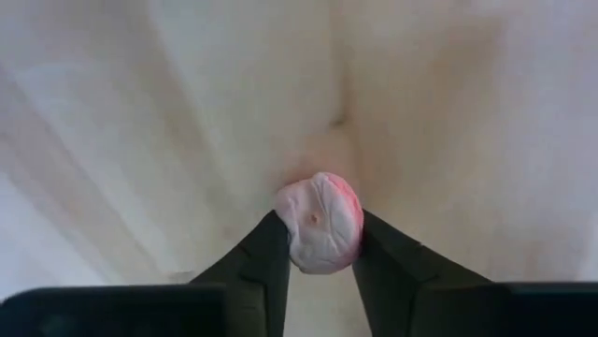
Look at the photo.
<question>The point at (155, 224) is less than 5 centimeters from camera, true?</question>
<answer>No</answer>
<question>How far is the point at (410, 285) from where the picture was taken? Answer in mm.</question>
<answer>About 62 millimeters</answer>
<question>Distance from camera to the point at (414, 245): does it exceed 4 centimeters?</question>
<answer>Yes</answer>
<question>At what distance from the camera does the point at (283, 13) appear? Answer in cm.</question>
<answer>About 7.9 centimeters</answer>
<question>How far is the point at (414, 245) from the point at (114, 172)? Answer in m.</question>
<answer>About 0.098 meters</answer>
